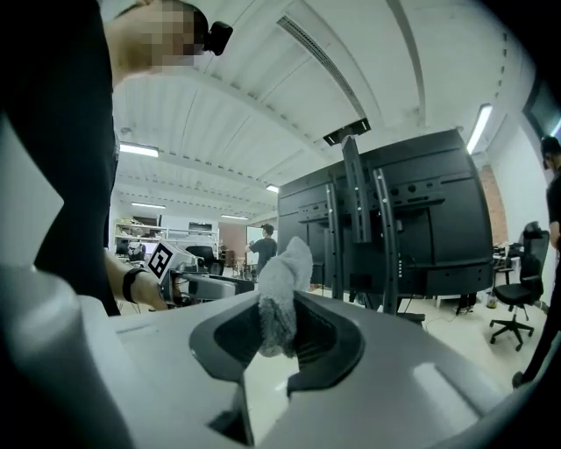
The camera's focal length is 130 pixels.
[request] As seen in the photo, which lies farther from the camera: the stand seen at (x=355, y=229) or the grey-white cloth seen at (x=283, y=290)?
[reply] the stand
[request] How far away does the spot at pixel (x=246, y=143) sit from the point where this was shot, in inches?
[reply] 79.9 in
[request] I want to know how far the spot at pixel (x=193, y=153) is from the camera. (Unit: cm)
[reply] 210.2 cm
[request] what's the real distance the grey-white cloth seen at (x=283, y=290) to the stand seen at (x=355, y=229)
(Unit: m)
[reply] 0.511 m
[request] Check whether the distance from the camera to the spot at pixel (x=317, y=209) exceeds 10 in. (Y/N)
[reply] Y
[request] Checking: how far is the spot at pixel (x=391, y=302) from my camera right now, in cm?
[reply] 33.0 cm
